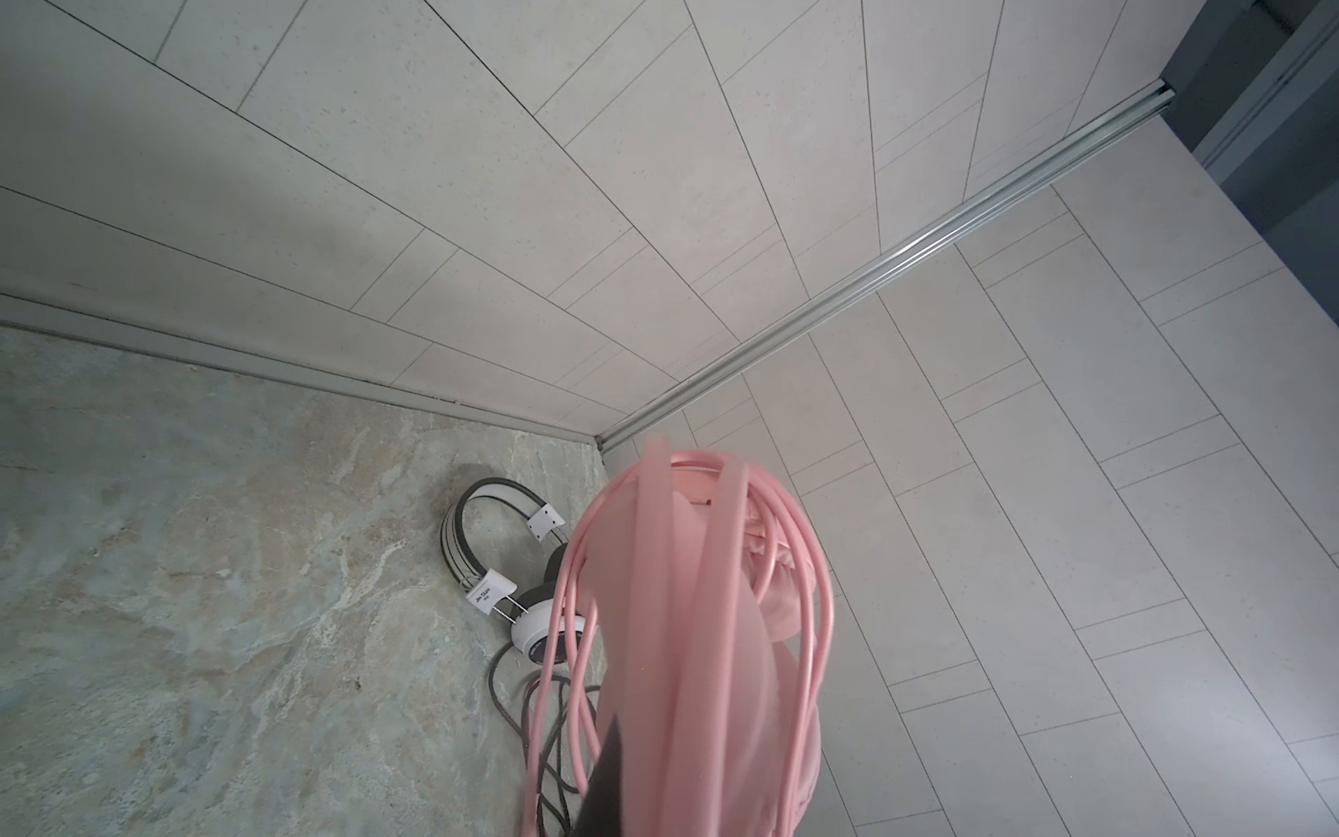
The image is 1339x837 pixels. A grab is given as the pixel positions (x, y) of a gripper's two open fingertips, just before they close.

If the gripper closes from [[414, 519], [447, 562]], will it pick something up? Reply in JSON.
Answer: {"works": false, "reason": "finger_hits_object"}

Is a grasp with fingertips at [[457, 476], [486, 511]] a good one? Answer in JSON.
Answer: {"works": true}

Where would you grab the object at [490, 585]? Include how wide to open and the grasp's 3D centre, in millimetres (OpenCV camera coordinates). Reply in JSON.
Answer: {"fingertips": [[451, 475], [476, 513]], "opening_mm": 52, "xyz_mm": [-220, 56, 566]}

